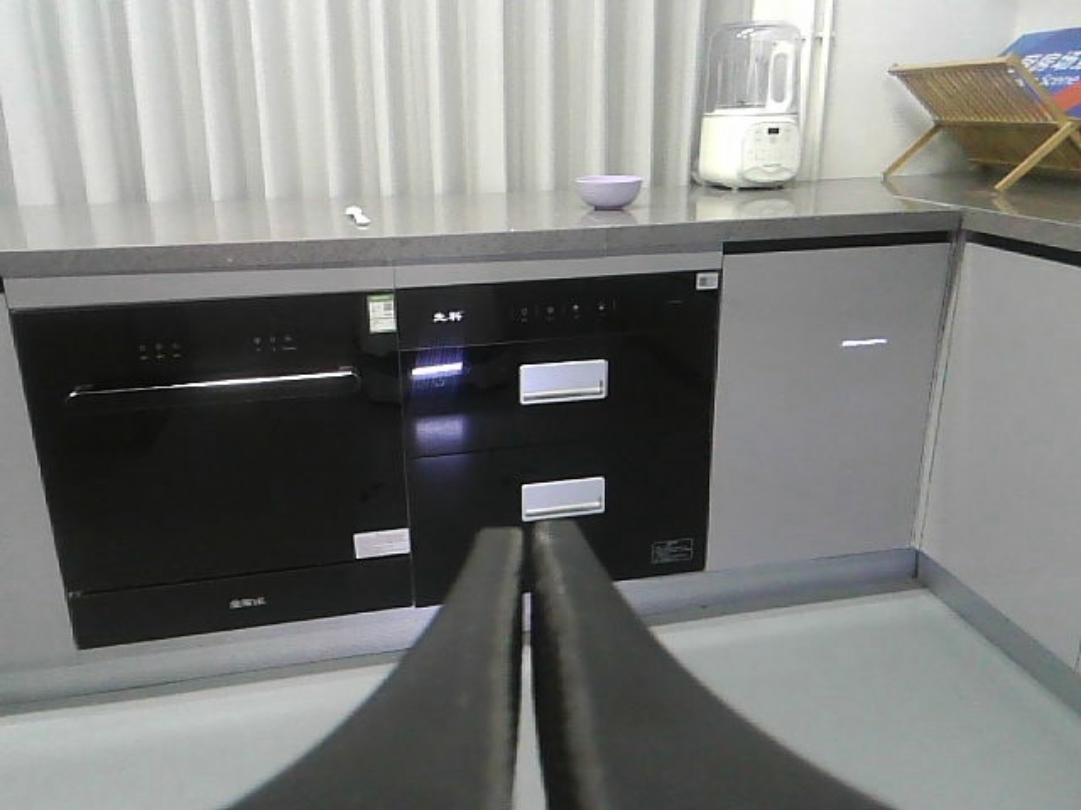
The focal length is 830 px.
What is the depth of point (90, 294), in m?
1.290
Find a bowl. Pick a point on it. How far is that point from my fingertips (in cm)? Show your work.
Where the fingertips would meet: pixel (525, 576), depth ≈ 12.0 cm
Bowl: pixel (605, 193), depth ≈ 158.0 cm
Ahead = object depth - fingertip depth = 158.0 - 12.0 = 146.0 cm
Right of the fingertips ≈ 15.5 cm
Down from the fingertips ≈ -36.1 cm
Total distance = sqrt(ahead^2 + right^2 + down^2) = sqrt(146.0^2 + 15.5^2 + (-36.1)^2) = 151.2 cm
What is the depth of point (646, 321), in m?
1.498
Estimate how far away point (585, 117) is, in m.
1.989
